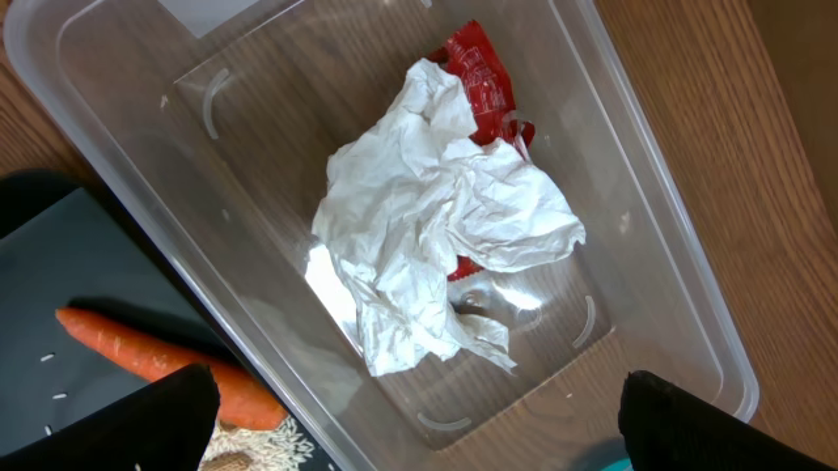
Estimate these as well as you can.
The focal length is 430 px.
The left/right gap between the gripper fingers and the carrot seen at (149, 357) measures 0.147 m to the left.
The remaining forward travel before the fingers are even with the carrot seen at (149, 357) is 0.105 m.
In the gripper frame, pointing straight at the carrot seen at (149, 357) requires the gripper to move down.
